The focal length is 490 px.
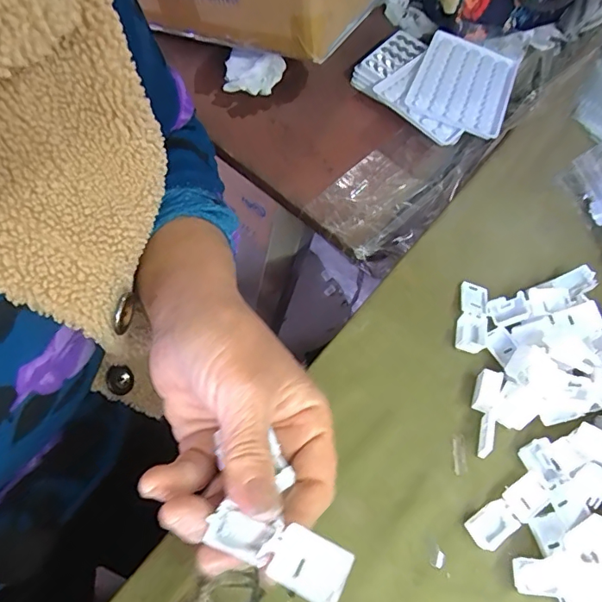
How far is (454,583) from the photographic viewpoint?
27.2 centimetres

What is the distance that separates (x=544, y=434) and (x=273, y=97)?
38.0cm

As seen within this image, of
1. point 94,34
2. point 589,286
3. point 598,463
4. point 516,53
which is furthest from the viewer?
point 516,53

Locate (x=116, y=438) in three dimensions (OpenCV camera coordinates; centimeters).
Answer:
(-14.6, 10.9, 38.6)

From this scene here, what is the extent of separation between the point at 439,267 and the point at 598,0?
0.462 metres

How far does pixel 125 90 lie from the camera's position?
22.8cm

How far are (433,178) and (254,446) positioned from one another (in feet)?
1.128

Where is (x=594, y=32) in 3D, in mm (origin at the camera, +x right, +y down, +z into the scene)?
(357, -326, 594)

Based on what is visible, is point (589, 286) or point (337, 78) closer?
point (589, 286)

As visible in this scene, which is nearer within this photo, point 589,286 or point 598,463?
point 598,463

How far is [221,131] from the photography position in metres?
0.458

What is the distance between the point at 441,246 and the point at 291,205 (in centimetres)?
13.4

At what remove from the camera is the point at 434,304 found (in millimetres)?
358

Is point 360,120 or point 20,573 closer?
point 20,573

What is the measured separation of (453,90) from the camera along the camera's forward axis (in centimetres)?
49.1

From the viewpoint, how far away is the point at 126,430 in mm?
394

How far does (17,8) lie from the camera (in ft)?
0.516

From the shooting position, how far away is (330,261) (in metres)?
1.111

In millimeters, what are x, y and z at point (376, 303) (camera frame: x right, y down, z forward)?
(55, 2, 356)

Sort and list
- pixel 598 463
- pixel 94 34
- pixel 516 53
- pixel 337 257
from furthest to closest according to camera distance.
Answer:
pixel 337 257
pixel 516 53
pixel 598 463
pixel 94 34

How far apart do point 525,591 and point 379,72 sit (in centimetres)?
46.2

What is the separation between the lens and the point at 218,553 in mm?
189

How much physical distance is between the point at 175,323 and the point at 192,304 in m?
0.013
